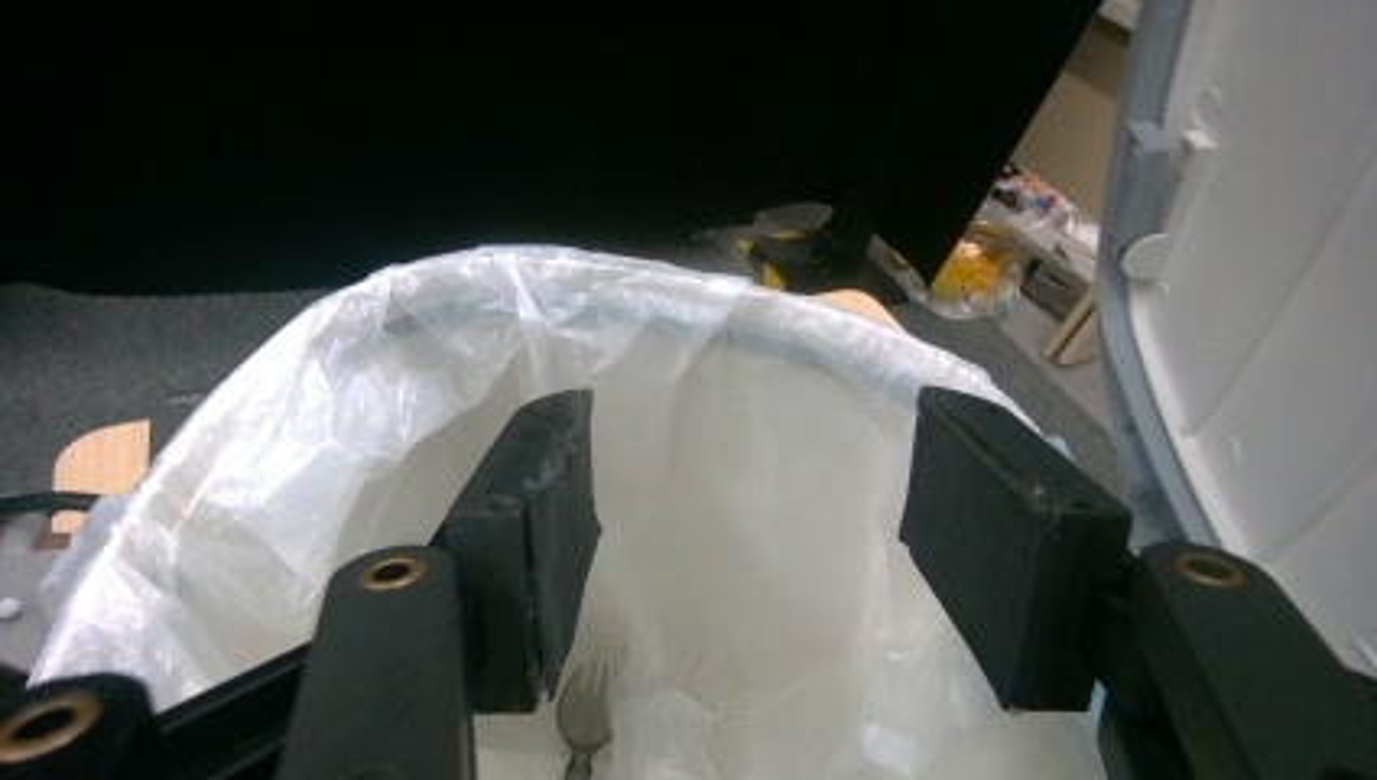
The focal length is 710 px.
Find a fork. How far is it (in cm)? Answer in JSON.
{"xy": [582, 716], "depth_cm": 30.4}
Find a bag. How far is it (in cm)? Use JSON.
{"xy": [326, 424], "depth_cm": 16.3}
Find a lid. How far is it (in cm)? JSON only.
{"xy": [1264, 245], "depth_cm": 13.8}
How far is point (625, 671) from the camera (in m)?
0.301
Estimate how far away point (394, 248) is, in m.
1.259
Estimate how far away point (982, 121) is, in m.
1.271
